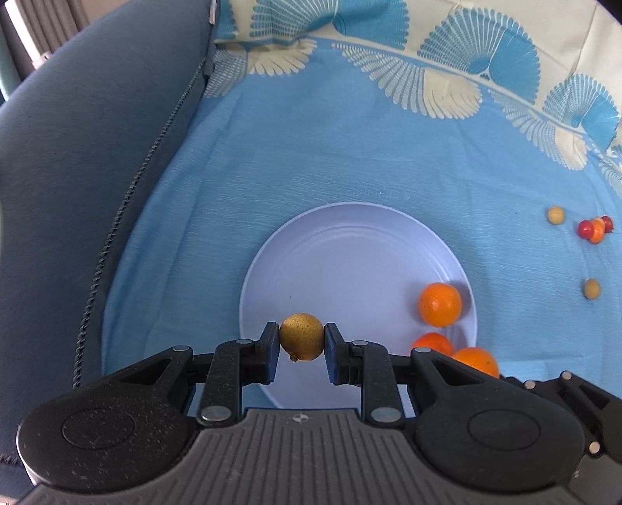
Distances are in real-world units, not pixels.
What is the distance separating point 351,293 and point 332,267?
1.04 inches

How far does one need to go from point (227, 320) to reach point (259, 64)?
1.165 ft

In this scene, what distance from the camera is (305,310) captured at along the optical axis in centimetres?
22.4

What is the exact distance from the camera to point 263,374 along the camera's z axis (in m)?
0.099

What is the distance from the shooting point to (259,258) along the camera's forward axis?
0.721ft

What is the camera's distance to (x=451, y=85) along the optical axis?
14.17 inches

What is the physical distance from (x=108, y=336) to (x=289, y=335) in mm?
185

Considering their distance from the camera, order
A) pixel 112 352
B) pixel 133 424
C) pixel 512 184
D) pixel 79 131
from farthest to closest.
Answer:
pixel 512 184, pixel 112 352, pixel 79 131, pixel 133 424

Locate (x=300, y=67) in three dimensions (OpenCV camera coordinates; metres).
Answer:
(-0.004, -0.275, 0.346)

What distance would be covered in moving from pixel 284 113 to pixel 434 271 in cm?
24.4

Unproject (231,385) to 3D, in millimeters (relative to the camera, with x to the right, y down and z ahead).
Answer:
(-20, 34, 73)

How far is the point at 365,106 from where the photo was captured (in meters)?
0.324

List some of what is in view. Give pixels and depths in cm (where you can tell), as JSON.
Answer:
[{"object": "small golden-brown fruit", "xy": [301, 336], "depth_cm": 12.9}, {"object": "pale blue plate", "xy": [331, 248], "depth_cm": 24.3}, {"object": "large orange", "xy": [476, 361]}]

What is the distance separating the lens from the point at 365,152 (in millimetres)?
300

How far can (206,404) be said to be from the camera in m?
0.063

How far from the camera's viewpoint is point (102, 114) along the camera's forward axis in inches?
6.98

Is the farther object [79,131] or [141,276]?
[141,276]

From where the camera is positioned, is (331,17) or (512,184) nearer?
(512,184)
